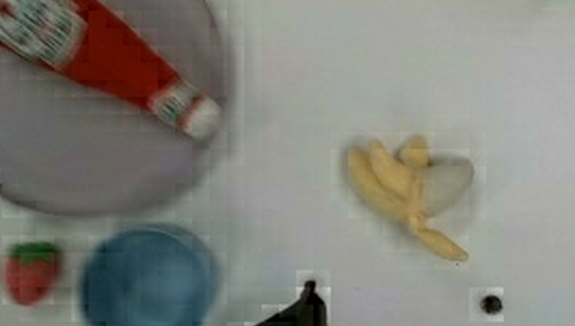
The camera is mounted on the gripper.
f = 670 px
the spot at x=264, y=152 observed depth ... 0.592 m
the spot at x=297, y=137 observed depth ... 0.592 m
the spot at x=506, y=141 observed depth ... 0.578 m
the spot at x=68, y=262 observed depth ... 0.588 m
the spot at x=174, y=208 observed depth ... 0.593 m
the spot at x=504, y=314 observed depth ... 0.555 m
